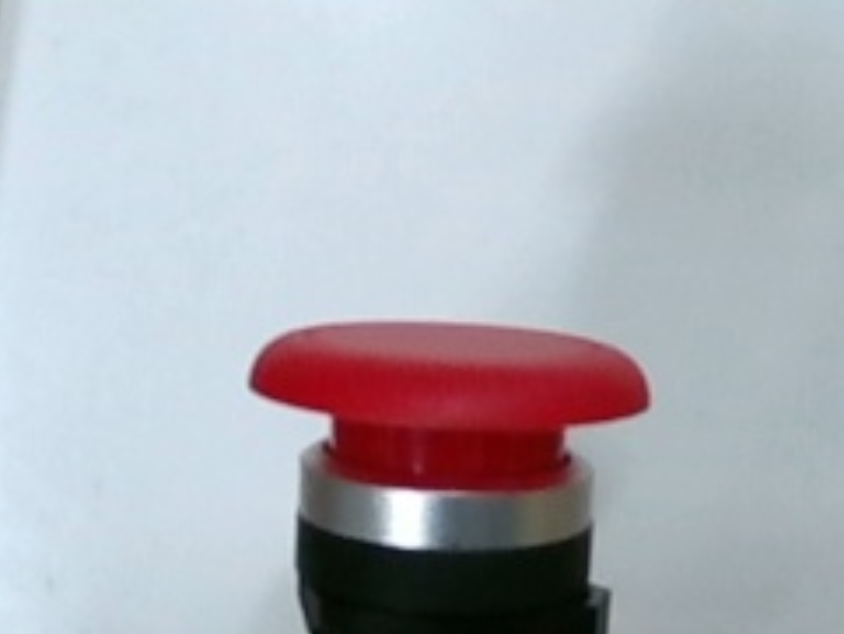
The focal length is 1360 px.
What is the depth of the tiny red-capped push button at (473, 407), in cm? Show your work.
Real size ≈ 3.5 cm
Opposite edges: (259, 393), (619, 417)
Apparent size = sqrt((619 - 259)^2 + (417 - 393)^2) = 361 px
Depth = focal length * real size / apparent size = 1360 * 3.5 / 361 = 13.2 cm
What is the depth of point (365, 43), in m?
0.195
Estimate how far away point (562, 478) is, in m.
0.133
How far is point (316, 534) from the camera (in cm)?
13.2
